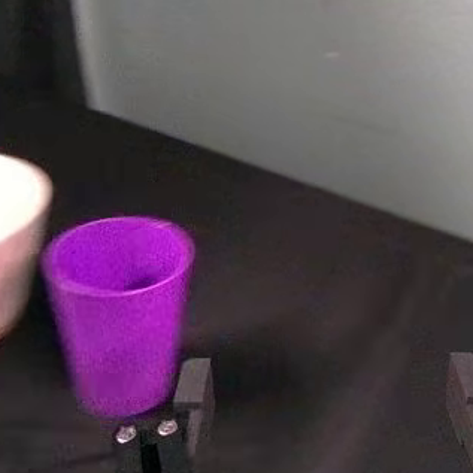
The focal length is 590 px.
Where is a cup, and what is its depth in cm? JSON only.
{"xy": [117, 270], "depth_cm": 31.4}
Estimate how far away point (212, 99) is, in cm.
94.5
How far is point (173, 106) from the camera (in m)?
0.994
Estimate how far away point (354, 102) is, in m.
0.815
